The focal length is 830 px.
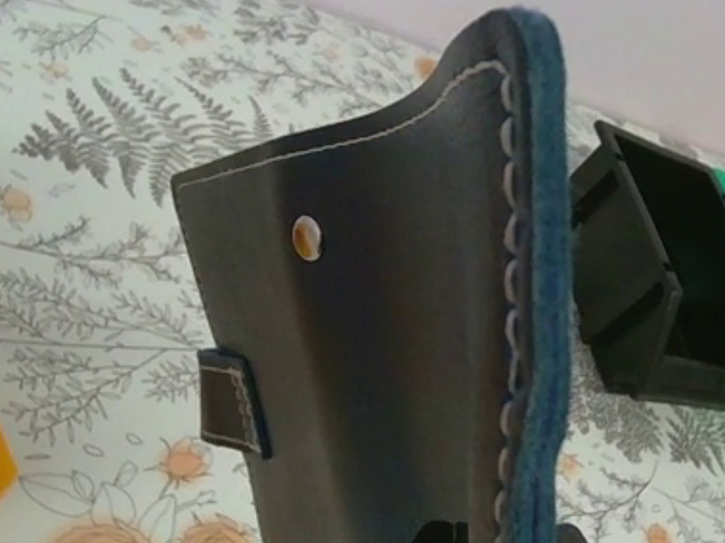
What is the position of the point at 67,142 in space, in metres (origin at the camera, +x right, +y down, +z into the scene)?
(-0.134, -0.060, 0.406)

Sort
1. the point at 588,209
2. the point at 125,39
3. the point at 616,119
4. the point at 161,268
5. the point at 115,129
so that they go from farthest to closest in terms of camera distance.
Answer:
the point at 616,119, the point at 588,209, the point at 125,39, the point at 115,129, the point at 161,268

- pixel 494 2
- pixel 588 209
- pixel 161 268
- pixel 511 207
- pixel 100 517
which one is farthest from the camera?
pixel 494 2

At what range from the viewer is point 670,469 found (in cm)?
47.5

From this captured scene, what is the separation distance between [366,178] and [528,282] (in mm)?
38

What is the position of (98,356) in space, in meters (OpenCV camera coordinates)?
(-0.102, 0.034, 0.346)

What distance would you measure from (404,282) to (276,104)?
42.4 cm

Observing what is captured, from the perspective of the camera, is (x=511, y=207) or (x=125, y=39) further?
(x=125, y=39)

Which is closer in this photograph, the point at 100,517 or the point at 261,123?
the point at 100,517

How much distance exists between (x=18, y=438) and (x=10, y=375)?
1.01 inches

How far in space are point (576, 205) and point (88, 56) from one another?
0.984 feet

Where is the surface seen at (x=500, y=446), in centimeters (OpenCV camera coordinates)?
(1.2, 1.4, 6.8)

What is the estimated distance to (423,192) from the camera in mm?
83

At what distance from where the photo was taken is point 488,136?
0.219 feet

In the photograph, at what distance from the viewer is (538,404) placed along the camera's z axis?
2.56 inches

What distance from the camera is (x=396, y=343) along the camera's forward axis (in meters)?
0.100

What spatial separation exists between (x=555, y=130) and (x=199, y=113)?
1.375 ft

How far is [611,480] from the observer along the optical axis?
1.457 feet

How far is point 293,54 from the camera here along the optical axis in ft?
1.781

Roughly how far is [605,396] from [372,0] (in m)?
0.325

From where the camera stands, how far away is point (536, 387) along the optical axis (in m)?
0.065

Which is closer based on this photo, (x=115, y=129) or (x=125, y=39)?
(x=115, y=129)

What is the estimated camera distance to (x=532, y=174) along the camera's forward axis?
0.206ft
